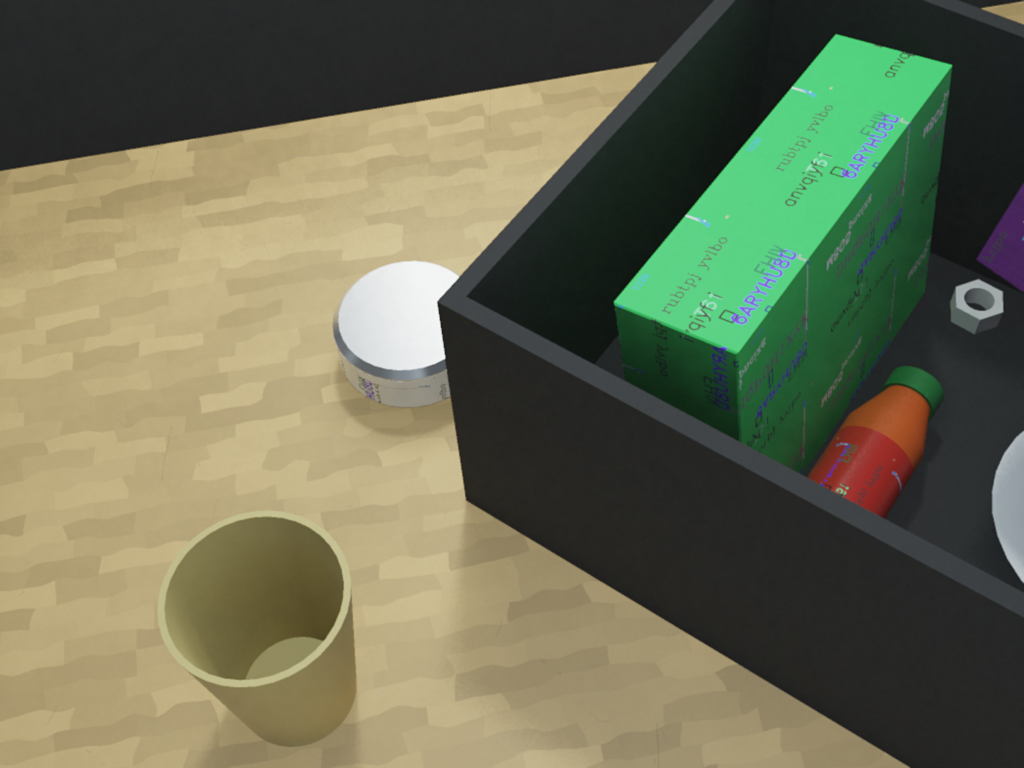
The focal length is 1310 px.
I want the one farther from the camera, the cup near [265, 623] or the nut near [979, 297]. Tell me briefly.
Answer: Probably the nut.
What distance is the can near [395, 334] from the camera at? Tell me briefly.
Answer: Maybe 72.7 cm.
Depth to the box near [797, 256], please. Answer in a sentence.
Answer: I'd estimate 57.2 cm.
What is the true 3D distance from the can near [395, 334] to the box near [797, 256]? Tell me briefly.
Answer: ~24.6 cm
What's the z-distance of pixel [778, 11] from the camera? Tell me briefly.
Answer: 72.4 cm or so.
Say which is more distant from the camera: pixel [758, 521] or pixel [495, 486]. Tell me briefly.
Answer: Pixel [495, 486], by depth.
